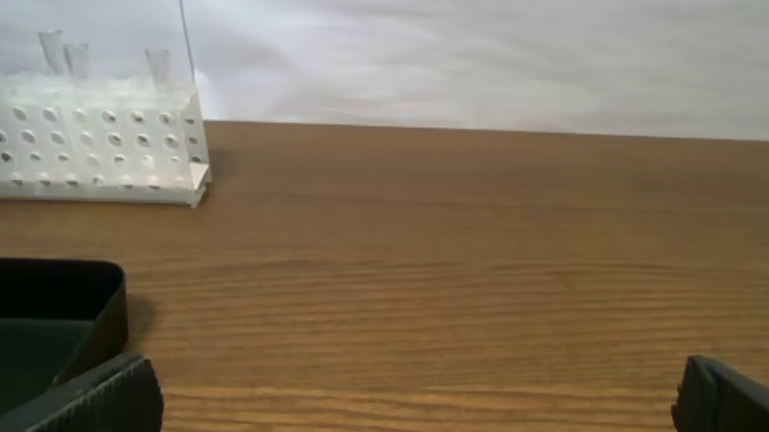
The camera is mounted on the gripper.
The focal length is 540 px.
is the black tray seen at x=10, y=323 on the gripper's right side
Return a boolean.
false
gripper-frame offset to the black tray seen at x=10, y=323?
left: 256 millimetres / down: 138 millimetres / forward: 183 millimetres
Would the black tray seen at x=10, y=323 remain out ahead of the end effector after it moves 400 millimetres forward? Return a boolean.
false
